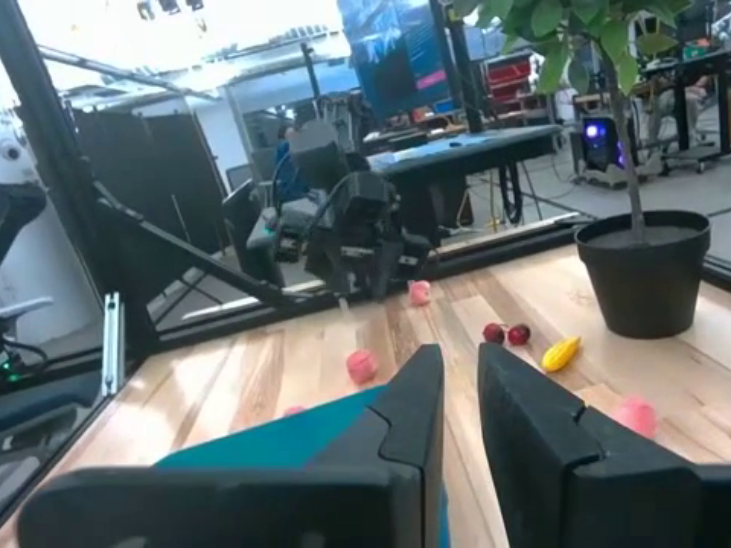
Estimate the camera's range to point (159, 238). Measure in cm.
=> 73 cm
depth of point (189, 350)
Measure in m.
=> 0.75 m
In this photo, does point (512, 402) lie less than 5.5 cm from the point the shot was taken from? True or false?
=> False
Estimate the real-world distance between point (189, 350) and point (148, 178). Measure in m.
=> 3.32 m
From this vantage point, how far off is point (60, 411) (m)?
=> 1.57 m
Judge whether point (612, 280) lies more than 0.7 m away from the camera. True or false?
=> False
